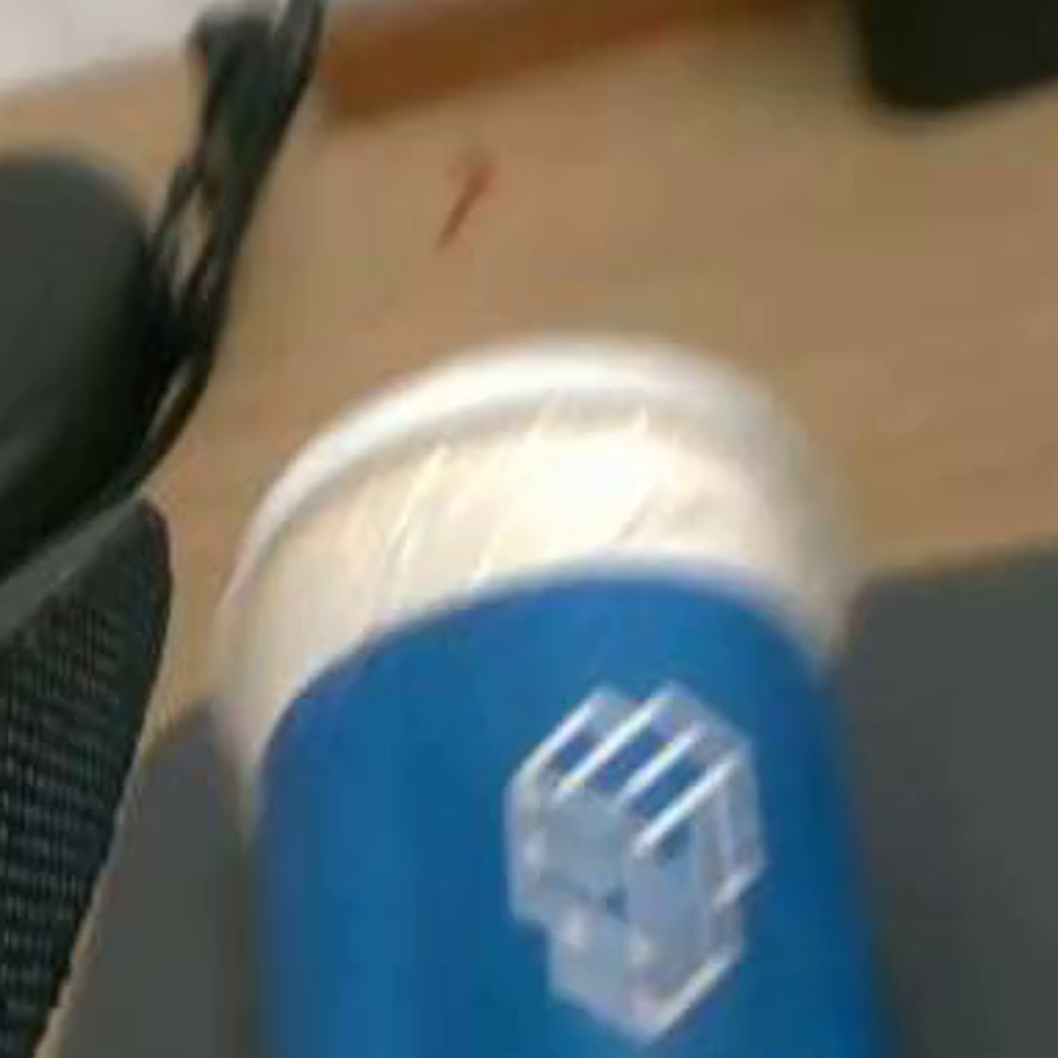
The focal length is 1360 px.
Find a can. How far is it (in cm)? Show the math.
Pixel: (538, 605)
Edges: (256, 885), (848, 828)
Span in pixels = √((848 − 256)² + (885 − 828)²) = 595 px
Real span ≈ 7.8 cm
Distance = focal length × real span / span in pixels = 1360 × 7.8 / 595 = 17.8 cm
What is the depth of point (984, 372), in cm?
30.2
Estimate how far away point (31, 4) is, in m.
0.453
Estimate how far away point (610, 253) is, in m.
0.364
